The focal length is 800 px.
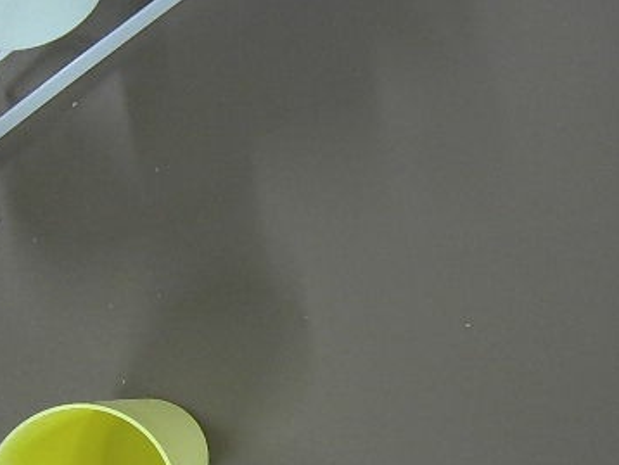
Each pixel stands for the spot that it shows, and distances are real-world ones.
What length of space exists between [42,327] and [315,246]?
137mm

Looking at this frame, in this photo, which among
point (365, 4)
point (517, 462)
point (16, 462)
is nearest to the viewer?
point (16, 462)

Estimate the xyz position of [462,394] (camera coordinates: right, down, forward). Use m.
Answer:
(0.072, 0.077, 0.374)

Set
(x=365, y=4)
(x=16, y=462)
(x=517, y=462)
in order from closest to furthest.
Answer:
(x=16, y=462), (x=517, y=462), (x=365, y=4)

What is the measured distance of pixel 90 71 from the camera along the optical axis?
40.9cm

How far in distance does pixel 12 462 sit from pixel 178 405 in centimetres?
8.4

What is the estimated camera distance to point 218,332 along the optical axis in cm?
39.2

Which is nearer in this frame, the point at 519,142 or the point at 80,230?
the point at 519,142

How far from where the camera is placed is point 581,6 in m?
0.378

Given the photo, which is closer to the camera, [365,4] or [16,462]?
[16,462]

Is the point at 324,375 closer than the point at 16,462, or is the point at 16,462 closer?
the point at 16,462

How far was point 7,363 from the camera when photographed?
0.405 meters

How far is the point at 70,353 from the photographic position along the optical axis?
1.315ft

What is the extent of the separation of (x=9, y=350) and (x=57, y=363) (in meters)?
0.025

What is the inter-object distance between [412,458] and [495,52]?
199 millimetres

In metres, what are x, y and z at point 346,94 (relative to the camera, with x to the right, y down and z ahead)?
(0.018, -0.067, 0.391)

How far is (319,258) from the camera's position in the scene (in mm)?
387

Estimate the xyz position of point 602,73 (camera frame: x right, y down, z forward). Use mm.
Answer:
(140, -77, 374)

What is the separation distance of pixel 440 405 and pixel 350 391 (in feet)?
0.142

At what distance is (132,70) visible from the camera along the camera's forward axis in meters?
0.406

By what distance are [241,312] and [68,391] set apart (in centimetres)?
9.1

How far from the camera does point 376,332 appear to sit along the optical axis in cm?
38.1

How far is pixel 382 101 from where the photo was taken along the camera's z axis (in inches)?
15.27
